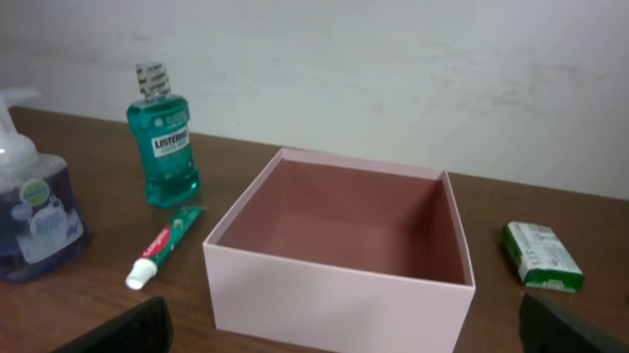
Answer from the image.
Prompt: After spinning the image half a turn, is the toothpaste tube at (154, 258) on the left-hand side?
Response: no

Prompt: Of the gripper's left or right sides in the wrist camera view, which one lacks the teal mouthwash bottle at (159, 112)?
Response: right

